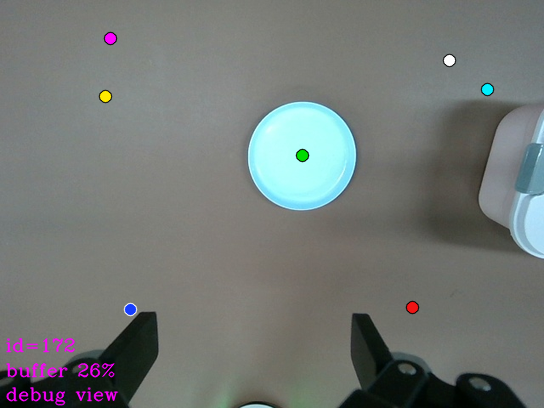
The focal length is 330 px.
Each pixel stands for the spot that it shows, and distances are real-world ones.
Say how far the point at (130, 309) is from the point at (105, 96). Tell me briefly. Roughly 16.3 inches.
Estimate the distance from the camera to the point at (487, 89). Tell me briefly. Around 21.5 inches.
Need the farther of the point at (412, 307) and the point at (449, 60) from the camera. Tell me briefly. That would be the point at (412, 307).
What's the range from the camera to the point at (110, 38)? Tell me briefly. I'd estimate 21.9 inches.
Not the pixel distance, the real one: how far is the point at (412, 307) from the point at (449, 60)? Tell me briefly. The distance is about 17.6 inches.
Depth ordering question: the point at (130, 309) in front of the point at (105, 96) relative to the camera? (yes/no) no
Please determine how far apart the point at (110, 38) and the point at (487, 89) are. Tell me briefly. I'd say 25.2 inches.
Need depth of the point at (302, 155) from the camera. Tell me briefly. Close to 22.9 inches.
